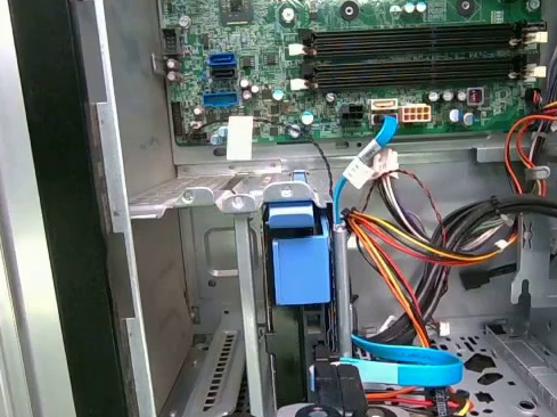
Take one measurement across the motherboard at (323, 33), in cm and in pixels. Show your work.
Actual span ≈ 24.0 cm
Endpoints: (162, 39), (541, 26)
Span in pixels = √((541 - 162)² + (39 - 26)²) = 379 px
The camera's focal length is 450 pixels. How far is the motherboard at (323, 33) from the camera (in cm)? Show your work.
Depth = focal length · actual span / span in pixels = 450 · 24.0 / 379 = 28.5 cm
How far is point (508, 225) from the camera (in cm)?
29.9
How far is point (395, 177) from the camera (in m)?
0.303
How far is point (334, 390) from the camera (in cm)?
14.1
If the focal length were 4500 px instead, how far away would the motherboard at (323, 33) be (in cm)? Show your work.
Depth = focal length · actual span / span in pixels = 4500 · 24.0 / 379 = 285.0 cm
